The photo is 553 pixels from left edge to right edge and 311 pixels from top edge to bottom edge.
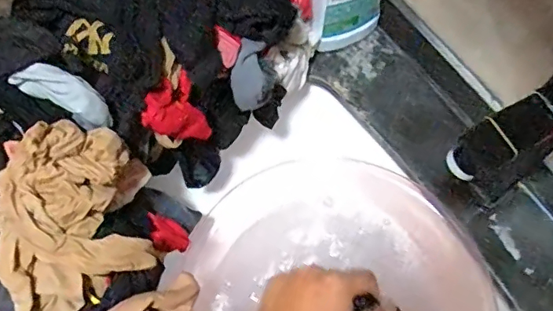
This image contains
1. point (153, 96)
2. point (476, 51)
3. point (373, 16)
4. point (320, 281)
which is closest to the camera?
point (320, 281)

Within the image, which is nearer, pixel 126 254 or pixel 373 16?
pixel 126 254

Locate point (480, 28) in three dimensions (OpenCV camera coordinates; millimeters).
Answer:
(221, -137, 536)

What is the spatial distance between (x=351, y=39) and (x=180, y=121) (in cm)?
27.0

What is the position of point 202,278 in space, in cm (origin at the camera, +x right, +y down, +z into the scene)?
(-8.3, 13.7, 55.2)

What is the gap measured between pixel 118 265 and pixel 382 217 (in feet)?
1.034

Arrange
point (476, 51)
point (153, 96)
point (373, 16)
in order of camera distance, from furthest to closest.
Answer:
point (373, 16), point (476, 51), point (153, 96)

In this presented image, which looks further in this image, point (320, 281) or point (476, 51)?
point (476, 51)

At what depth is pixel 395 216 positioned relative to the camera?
59.0cm

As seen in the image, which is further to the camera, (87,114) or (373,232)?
(373,232)

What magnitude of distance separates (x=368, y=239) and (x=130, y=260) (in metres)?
0.283

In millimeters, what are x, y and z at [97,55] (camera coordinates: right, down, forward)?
(-163, -91, 450)

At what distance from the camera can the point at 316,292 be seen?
1.277 ft

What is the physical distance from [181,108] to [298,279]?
19.8 cm

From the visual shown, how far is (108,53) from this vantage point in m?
0.454

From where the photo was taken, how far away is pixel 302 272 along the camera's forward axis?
41.3 cm

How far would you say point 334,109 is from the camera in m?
0.656

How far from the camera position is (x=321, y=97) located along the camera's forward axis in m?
0.655

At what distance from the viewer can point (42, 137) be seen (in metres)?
0.426

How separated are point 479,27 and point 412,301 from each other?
0.312 meters

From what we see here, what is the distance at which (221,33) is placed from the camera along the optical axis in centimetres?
48.4

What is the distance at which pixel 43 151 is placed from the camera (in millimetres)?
415

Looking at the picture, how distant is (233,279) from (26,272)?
216 millimetres
